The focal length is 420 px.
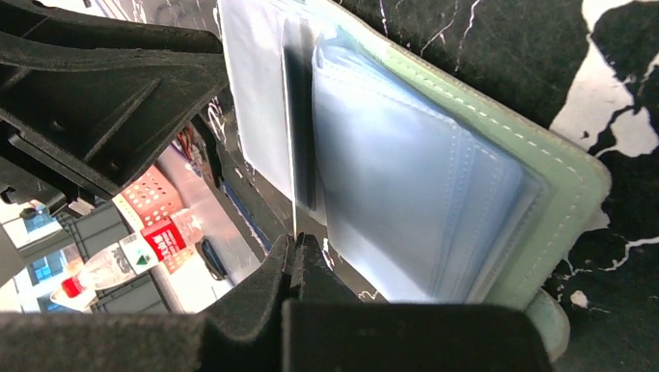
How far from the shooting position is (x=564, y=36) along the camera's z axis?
0.074 metres

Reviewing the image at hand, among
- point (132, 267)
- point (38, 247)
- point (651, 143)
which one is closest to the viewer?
point (651, 143)

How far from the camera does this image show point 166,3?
270 millimetres

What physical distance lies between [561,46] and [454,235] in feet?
0.159

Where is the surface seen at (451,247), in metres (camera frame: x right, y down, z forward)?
(0.031, 0.016, 0.107)

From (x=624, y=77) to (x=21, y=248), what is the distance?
328.5 centimetres

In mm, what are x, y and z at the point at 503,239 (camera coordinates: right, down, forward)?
(39, 12, 94)

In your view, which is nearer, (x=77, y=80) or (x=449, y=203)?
(x=449, y=203)

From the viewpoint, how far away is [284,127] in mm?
155

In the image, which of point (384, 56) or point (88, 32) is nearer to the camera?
point (384, 56)

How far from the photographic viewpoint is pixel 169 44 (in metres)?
0.201

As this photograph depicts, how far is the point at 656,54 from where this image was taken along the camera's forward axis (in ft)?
0.210

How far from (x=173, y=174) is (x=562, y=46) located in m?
0.684

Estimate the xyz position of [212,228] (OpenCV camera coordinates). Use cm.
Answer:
(-16.6, 6.1, 58.9)

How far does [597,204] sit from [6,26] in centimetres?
21.8

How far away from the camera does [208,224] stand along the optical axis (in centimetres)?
58.6

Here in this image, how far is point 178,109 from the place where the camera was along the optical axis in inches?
7.85

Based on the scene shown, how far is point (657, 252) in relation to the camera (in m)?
0.077

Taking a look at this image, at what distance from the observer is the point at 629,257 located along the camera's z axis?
0.082m

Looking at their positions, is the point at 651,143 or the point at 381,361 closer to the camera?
the point at 381,361

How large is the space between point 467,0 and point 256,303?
75 mm

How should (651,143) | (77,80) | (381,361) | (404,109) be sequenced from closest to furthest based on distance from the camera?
(381,361)
(651,143)
(404,109)
(77,80)
